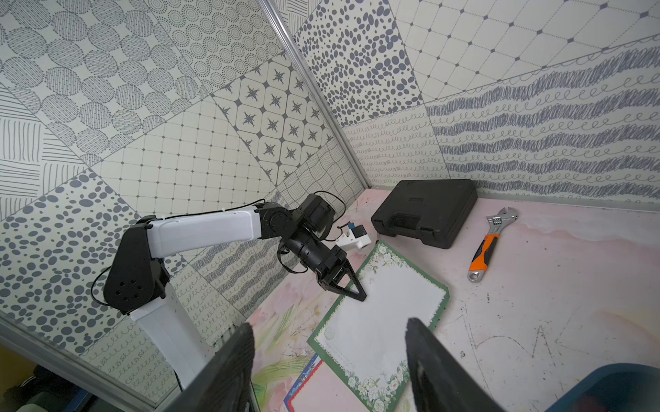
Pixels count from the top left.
Input: Measure the width of the black tool case from the image. Give it in centimetres.
Output: 22.6 cm
Input: The green-bordered sheet at column 358, row 336 and the black tool case at column 425, row 209: distance? Give it in centimetres.
Output: 33.2 cm
Input: Which is farther out, the black tool case or the green-bordered sheet?
Output: the black tool case
